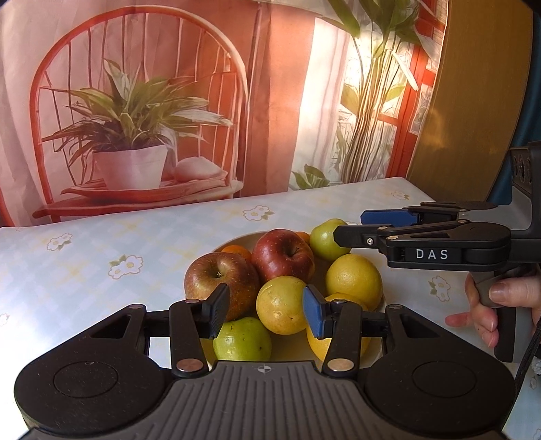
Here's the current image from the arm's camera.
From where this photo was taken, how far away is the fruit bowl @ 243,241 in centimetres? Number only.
28.7

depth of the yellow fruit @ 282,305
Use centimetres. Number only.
17.6

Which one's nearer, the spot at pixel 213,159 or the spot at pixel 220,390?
spot at pixel 220,390

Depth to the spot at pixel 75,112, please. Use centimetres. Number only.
30.7

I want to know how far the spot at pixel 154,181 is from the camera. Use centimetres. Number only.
43.7

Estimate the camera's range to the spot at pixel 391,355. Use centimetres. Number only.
5.9

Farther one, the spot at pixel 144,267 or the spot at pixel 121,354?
spot at pixel 144,267

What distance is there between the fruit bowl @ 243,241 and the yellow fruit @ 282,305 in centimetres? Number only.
12.4

